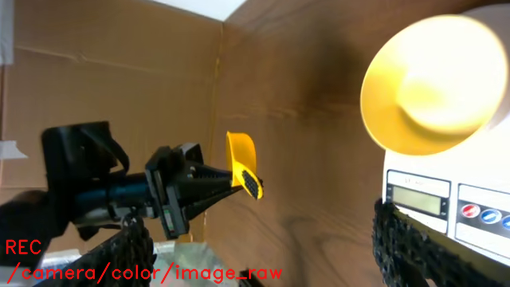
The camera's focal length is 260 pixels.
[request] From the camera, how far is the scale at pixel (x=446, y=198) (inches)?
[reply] approximately 9.9 inches
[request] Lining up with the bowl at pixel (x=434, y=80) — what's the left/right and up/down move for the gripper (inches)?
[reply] 6.9 inches to the right, then 0.9 inches up
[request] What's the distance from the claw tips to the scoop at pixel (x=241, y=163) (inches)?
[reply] approximately 8.1 inches
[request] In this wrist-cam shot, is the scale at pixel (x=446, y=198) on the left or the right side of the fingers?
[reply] right
